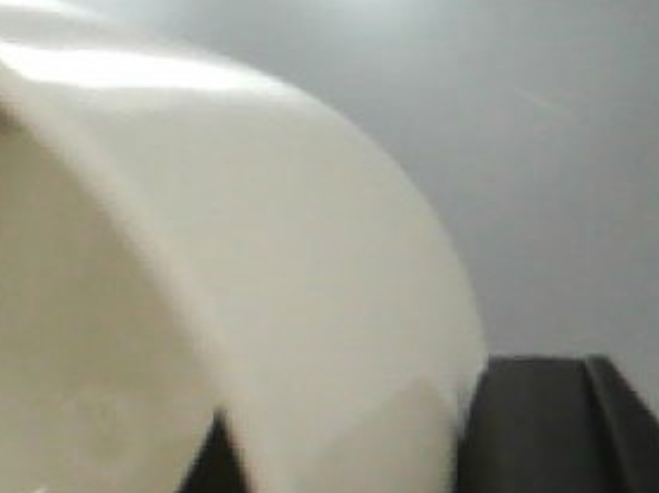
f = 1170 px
What is the distance between the camera and the spot at [309, 145] (m)?

0.11

what is distance of the spot at [171, 344] to the camera
Use m.

0.16

Is the spot at [544, 91] more than 4 m from where the picture was taken? True or false?

False

